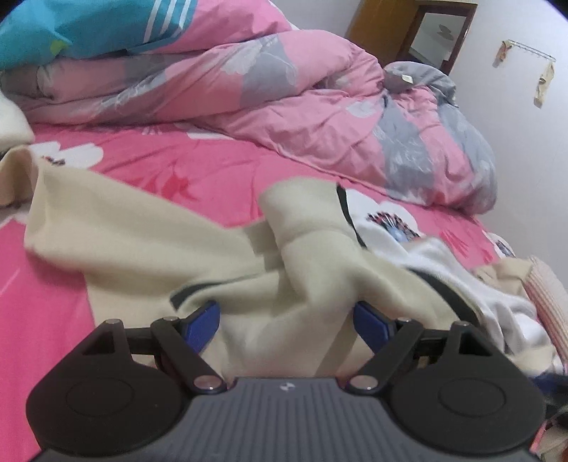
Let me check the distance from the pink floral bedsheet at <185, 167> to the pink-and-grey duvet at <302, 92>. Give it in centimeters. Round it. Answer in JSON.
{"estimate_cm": 36}
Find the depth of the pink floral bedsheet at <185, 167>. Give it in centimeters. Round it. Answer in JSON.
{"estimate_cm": 37}
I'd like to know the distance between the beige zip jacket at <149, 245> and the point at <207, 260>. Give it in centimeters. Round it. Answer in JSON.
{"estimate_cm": 5}
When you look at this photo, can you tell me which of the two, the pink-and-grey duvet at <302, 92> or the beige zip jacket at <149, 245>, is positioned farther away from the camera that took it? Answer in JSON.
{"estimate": "pink-and-grey duvet"}
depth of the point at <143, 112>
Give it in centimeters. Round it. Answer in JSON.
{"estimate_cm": 40}
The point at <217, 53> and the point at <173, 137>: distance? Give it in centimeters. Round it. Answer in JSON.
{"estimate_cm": 18}
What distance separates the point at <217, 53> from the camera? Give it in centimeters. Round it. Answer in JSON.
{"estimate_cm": 39}
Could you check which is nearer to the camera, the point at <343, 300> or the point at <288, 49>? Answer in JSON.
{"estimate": "point at <343, 300>"}
